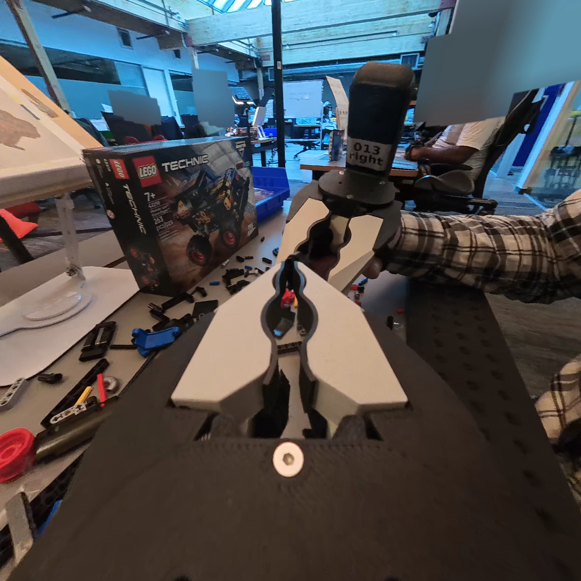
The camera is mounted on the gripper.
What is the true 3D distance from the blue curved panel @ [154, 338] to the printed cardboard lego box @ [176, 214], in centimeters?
Around 16.6 cm, point to point.
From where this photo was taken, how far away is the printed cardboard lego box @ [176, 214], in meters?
0.331 m.
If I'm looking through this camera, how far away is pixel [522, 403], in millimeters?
Maybe 202 mm.
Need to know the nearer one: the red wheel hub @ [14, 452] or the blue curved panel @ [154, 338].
I'd say the red wheel hub.
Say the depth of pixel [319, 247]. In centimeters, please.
Depth: 23.3 cm.
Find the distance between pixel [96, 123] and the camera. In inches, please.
It's 129.7 in away.
